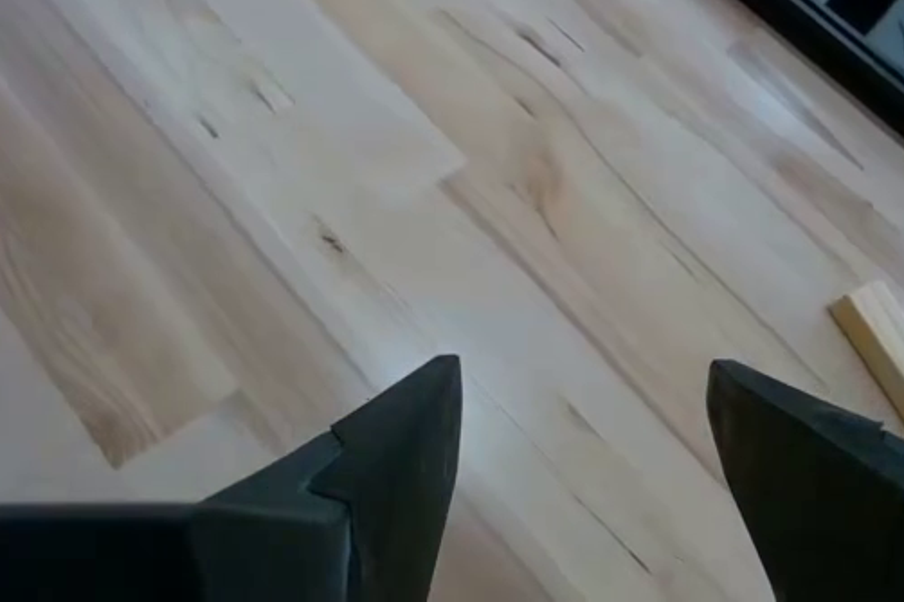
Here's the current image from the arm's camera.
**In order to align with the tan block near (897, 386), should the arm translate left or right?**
right

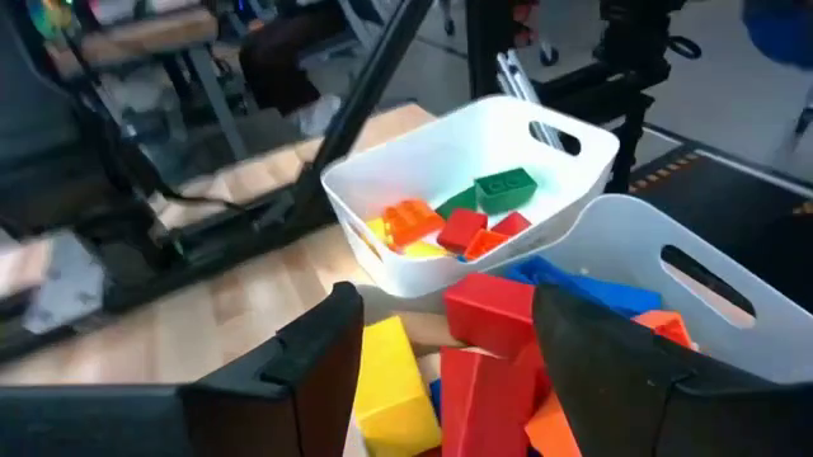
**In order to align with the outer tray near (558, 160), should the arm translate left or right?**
right

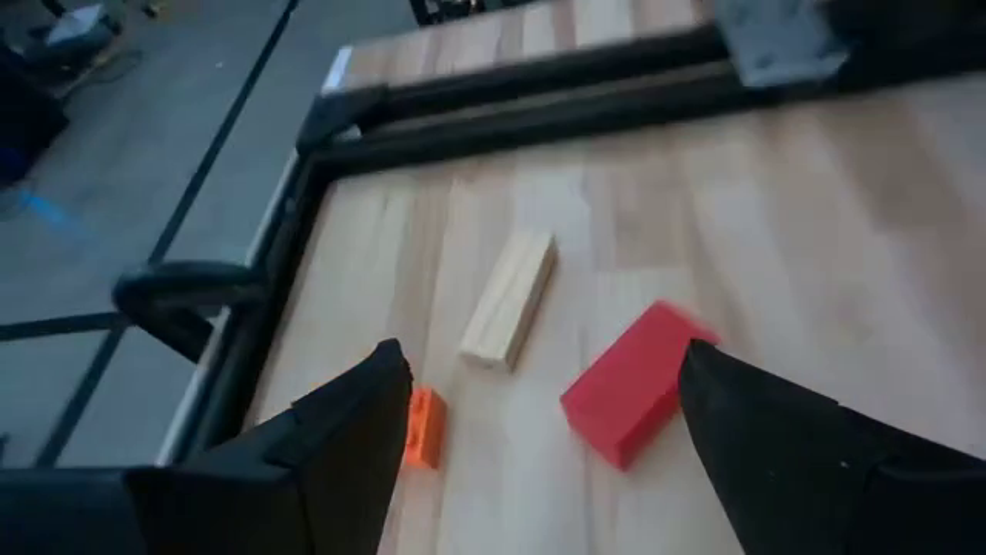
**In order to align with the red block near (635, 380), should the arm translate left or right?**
right

